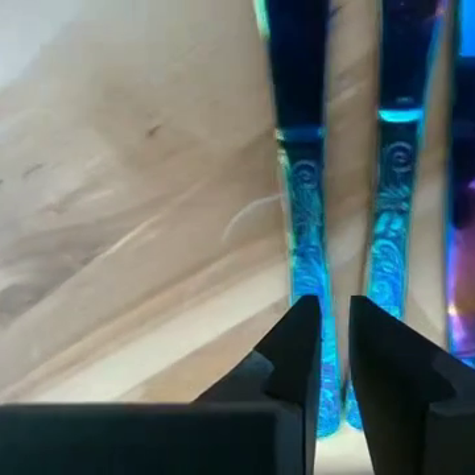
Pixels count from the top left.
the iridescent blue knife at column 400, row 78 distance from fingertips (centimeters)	6
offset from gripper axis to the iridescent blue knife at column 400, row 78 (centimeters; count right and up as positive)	[1, 6]
